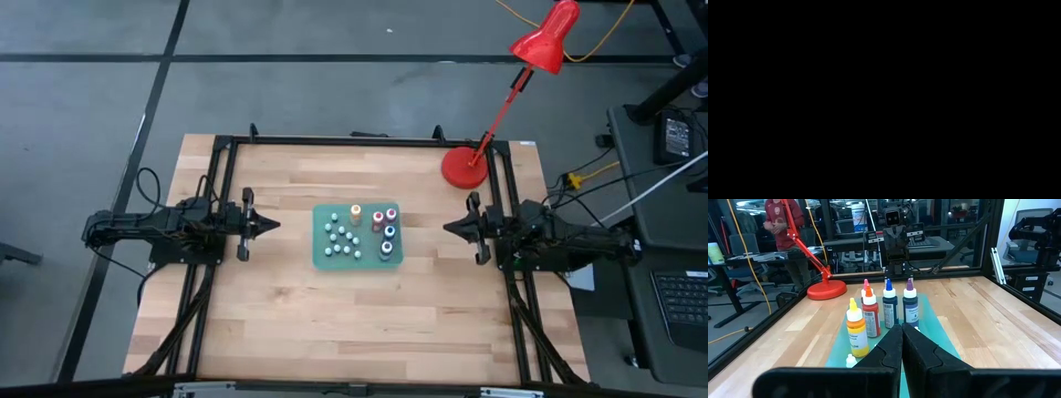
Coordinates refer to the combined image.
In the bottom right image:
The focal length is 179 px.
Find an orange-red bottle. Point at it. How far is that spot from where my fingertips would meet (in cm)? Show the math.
Where the fingertips would meet: pixel (902, 331), depth ≈ 11.0 cm
Orange-red bottle: pixel (870, 314), depth ≈ 39.0 cm
Ahead = object depth - fingertip depth = 39.0 - 11.0 = 28.0 cm
Right of the fingertips ≈ -4.4 cm
Down from the fingertips ≈ 1.1 cm
Total distance = √(ahead² + right² + down²) = √(28.0² + (-4.4)² + 1.1²) = 28.4 cm
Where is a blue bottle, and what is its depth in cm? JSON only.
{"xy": [889, 309], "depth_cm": 42.1}
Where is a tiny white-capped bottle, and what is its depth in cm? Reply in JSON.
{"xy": [851, 360], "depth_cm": 32.4}
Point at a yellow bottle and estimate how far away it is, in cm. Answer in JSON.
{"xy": [854, 329], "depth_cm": 33.5}
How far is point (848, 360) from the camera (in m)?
0.323
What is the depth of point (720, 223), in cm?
216.7
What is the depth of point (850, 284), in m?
0.753
